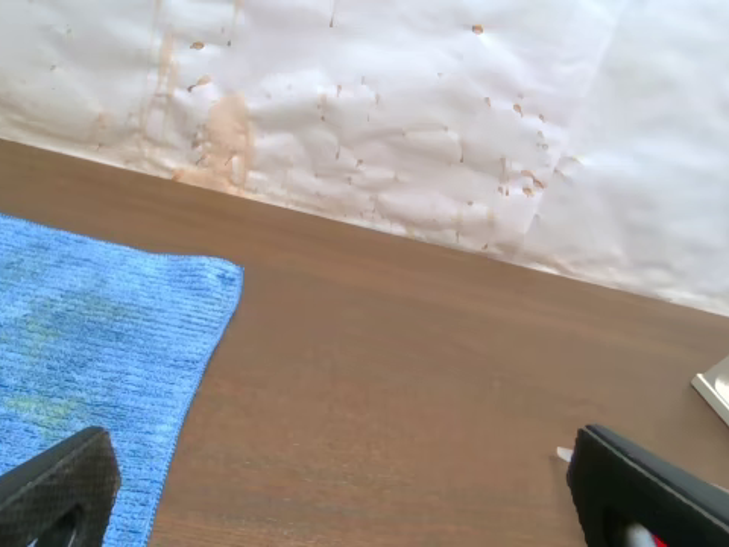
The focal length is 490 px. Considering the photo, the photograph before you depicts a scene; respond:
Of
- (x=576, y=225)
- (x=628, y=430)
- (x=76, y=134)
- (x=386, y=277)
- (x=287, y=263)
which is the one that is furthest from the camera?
(x=576, y=225)

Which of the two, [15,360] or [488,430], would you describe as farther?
[488,430]

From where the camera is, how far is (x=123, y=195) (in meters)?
0.531

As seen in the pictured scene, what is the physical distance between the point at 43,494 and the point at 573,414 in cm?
42.2

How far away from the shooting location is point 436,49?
55.1cm

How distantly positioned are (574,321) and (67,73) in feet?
2.123

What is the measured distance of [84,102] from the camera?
55.9 cm

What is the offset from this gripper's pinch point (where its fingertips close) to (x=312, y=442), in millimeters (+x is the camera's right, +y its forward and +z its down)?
(-28, 220, 73)

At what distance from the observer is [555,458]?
0.371 metres

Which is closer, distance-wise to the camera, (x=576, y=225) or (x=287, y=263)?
(x=287, y=263)

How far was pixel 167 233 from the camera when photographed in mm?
485

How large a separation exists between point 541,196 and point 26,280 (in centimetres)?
56.0

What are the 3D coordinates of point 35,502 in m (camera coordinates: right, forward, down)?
(-0.051, 0.073, 0.036)

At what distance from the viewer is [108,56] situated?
0.538m

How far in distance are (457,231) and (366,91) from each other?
0.210 metres

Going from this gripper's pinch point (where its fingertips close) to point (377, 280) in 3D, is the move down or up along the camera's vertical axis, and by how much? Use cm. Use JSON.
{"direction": "up", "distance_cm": 2.9}

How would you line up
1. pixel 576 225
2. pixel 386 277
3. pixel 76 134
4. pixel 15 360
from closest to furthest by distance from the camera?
pixel 15 360
pixel 386 277
pixel 76 134
pixel 576 225

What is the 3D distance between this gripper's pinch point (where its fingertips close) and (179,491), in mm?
206

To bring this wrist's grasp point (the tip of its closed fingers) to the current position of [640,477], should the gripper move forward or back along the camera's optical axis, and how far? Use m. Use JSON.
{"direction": "back", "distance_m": 0.021}

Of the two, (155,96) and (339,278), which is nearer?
(339,278)

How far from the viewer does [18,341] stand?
310mm

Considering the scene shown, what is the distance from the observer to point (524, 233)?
65.3 cm

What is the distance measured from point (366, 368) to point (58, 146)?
0.482m

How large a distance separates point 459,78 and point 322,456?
444 mm

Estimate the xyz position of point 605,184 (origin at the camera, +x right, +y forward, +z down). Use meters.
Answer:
(0.296, 0.628, -0.110)

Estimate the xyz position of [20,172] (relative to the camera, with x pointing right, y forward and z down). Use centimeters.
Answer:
(-37.6, 51.0, -11.1)

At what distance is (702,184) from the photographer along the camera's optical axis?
2.083ft
